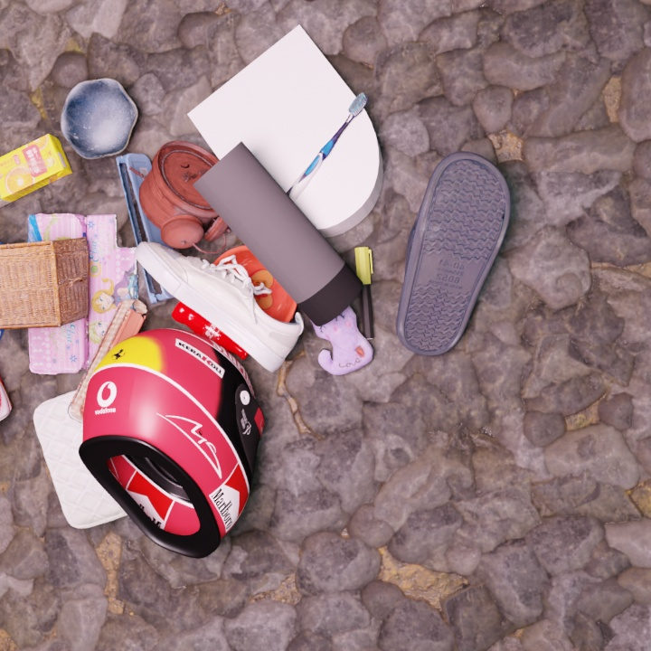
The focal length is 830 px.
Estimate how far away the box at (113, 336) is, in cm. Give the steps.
Edges: (139, 300), (75, 419)
True span ≈ 18.7 cm
Span in pixels = sqrt((139 - 75)^2 + (419 - 300)^2) = 135 px
Depth = focal length * true span / span in pixels = 830 * 18.7 / 135 = 115.0 cm
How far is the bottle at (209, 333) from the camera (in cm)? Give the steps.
Edges: (174, 308), (247, 358)
True span ≈ 12.2 cm
Span in pixels = sqrt((247 - 174)^2 + (358 - 308)^2) = 88 px
Depth = focal length * true span / span in pixels = 830 * 12.2 / 88 = 115.1 cm
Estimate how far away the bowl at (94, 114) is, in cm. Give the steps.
Edges: (99, 78), (99, 159)
True span ≈ 11.2 cm
Span in pixels = 159 - 78 = 81 px
Depth = focal length * true span / span in pixels = 830 * 11.2 / 81 = 114.8 cm
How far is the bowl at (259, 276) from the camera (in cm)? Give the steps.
Edges: (223, 252), (294, 319)
True span ≈ 13.4 cm
Span in pixels = sqrt((294 - 223)^2 + (319 - 252)^2) = 98 px
Depth = focal length * true span / span in pixels = 830 * 13.4 / 98 = 113.5 cm
